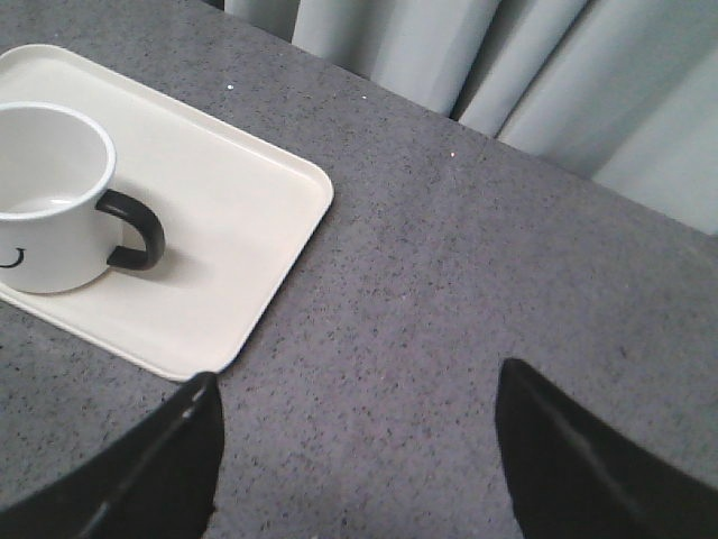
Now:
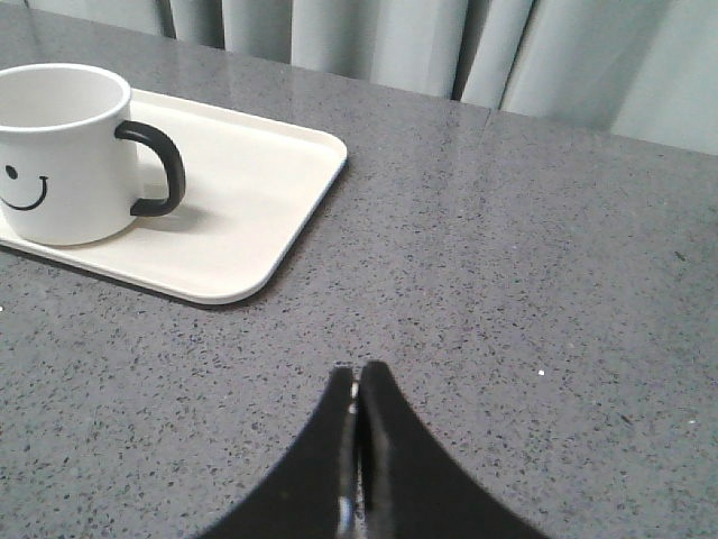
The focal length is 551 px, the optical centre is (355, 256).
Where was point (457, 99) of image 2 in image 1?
[456, 119]
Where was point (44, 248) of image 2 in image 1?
[20, 295]
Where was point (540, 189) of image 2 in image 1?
[513, 254]
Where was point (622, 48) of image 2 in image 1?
[628, 104]
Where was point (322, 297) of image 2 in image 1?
[286, 374]
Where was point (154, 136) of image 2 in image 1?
[134, 210]
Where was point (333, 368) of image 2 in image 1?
[286, 461]
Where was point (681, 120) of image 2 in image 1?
[668, 183]
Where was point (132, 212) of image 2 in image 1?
[109, 262]
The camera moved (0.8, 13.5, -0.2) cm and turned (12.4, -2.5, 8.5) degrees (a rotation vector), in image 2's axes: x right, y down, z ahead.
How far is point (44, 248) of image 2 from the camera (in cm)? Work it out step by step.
In image 1: (20, 295)
Lens distortion: small
Without the rotation = (20, 295) rotated by (-12.4, 2.5, -8.5) degrees = (55, 465)
Shift in y = 465 - 248 = 217 px
Pixels from centre = 465 - 256 = 209 px
Depth = (focal length * move down - pixels from centre * move ahead) / shift = (551 * 13.5 - 209 * (-0.2)) / 217 = (7438.5 - (-41.8)) / 217 = 7480.3 / 217 = 34.5 cm
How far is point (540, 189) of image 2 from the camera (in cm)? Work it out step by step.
In image 1: (513, 254)
Lens distortion: small
Without the rotation = (513, 254) rotated by (-12.4, 2.5, -8.5) degrees = (549, 349)
Shift in y = 349 - 189 = 160 px
Pixels from centre = 349 - 256 = 93 px
Depth = (focal length * move down - pixels from centre * move ahead) / shift = (551 * 13.5 - 93 * (-0.2)) / 160 = (7438.5 - (-18.6)) / 160 = 7457.1 / 160 = 46.6 cm
